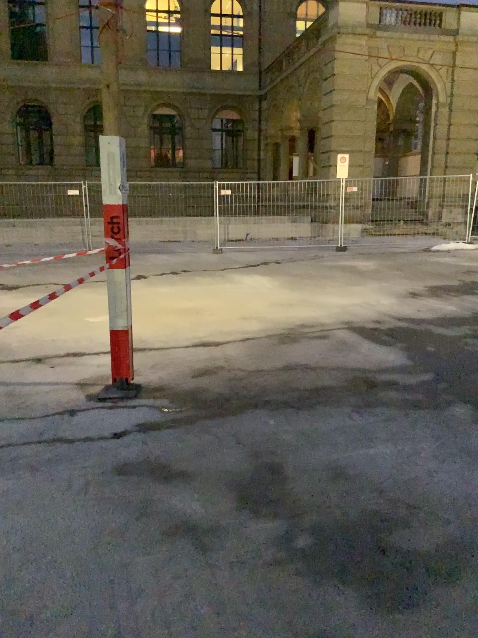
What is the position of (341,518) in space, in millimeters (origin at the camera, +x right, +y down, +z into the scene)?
(500, 1001, 2566)

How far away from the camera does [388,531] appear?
246cm

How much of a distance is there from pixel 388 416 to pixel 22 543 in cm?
244

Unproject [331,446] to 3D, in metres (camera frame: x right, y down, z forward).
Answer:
(0.58, 0.84, 3.31)

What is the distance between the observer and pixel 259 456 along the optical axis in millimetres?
3221

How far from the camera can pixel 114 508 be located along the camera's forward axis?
2.70m

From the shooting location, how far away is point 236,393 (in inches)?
168

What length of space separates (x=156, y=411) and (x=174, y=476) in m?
0.98

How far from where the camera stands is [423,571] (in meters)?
2.20

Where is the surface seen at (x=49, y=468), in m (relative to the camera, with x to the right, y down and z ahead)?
(-1.11, 0.92, 3.12)

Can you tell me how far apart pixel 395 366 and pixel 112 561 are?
10.5 feet

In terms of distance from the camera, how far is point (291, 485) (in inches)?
113

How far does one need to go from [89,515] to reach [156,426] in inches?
42.5

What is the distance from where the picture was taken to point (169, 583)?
217 cm

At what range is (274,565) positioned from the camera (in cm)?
225

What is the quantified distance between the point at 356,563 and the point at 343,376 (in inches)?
94.6

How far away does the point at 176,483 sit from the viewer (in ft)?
9.61
